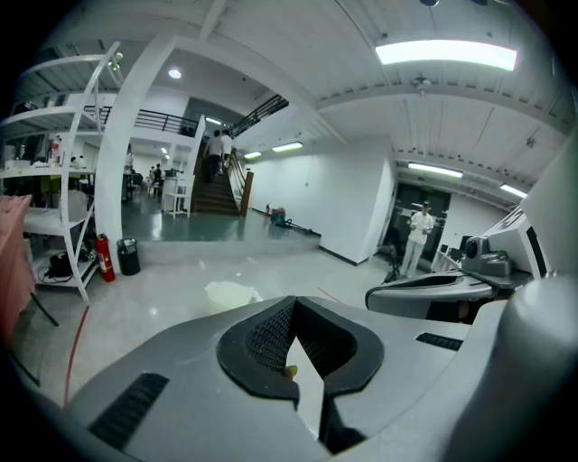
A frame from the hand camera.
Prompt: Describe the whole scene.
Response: This is a large indoor workspace with white walls, a pale shiny floor and bright ceiling lights. Shelves stand on the left, a staircase with people on it leads up to a railed upper level at the back, and a person in light clothes stands on the right. Grey and black gripper parts fill the foreground.

Prompt: How far is the bin at (x=230, y=293) from me, looking through this camera? [meters] Format: JSON
Response: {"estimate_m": 0.72}

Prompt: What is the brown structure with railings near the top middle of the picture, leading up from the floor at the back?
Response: A staircase

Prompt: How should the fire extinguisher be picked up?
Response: Upright, by its top handle

